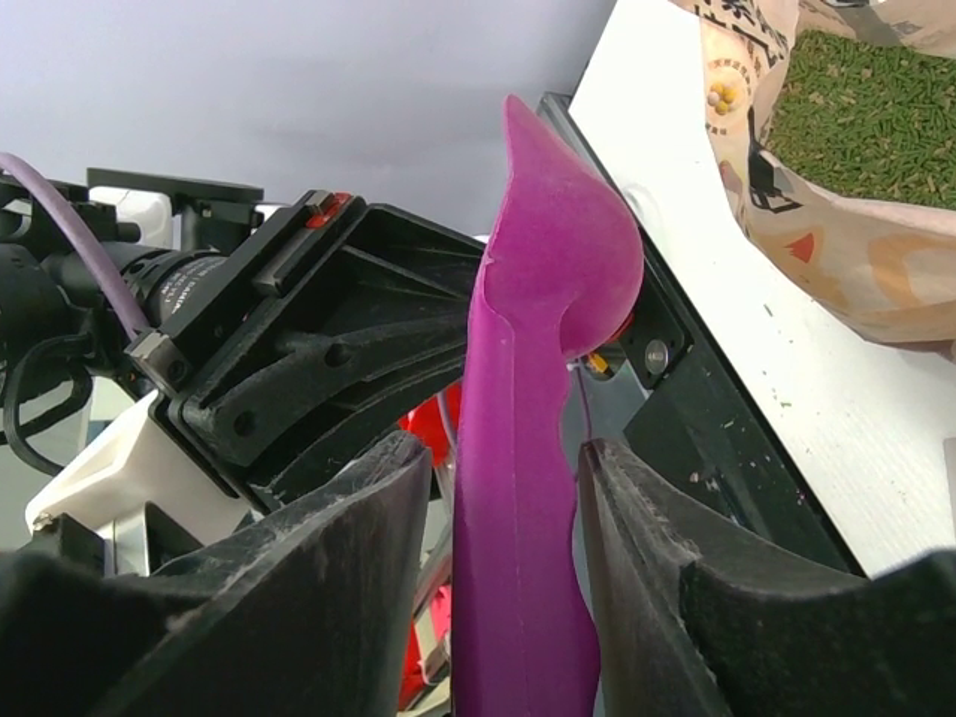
Which direction, right or left, takes the gripper farther from the scoop near x=559, y=272?
Answer:
left
Advancing 2 centimeters: do the gripper fingertips stop short of the scoop near x=559, y=272? Yes or no?
Answer:
Yes.
